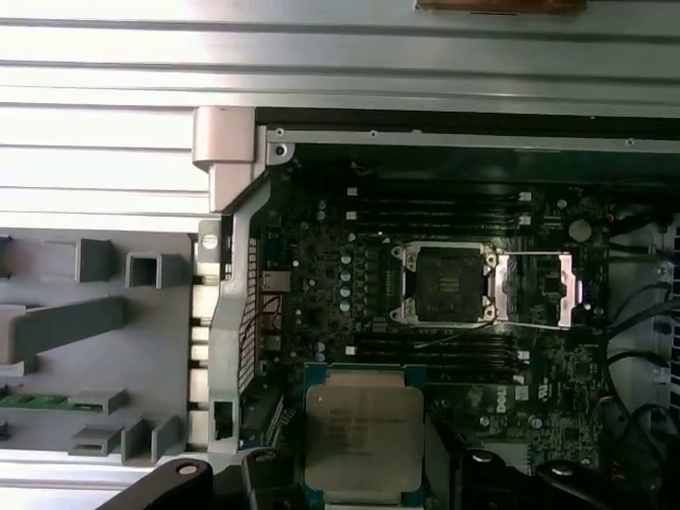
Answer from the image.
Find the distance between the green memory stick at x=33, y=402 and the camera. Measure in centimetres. 37 centimetres
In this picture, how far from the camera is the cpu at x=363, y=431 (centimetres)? 15 centimetres
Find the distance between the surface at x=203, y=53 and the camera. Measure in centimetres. 39 centimetres
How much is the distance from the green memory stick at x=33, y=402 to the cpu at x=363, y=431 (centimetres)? 36 centimetres
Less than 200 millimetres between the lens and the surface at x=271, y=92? no
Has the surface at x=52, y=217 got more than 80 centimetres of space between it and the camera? no
